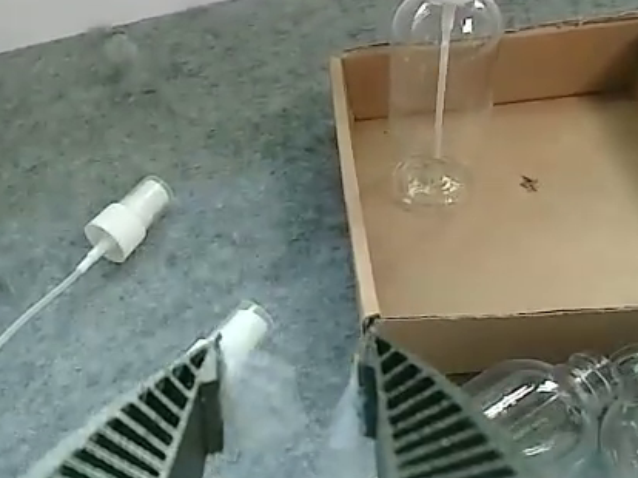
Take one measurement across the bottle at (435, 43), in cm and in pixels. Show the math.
Physical size ~ 3.9 cm
Opposite edges: (392, 41), (498, 47)
Apparent size = sqrt((498 - 392)**2 + (47 - 41)**2) = 106 px
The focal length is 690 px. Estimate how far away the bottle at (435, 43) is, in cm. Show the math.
Depth = focal length * physical size / apparent size = 690 * 3.9 / 106 = 25.4 cm
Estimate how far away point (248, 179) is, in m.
0.342
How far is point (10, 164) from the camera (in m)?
0.374
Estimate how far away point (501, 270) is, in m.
0.287
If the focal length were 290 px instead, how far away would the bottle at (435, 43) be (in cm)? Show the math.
Depth = focal length * physical size / apparent size = 290 * 3.9 / 106 = 10.7 cm
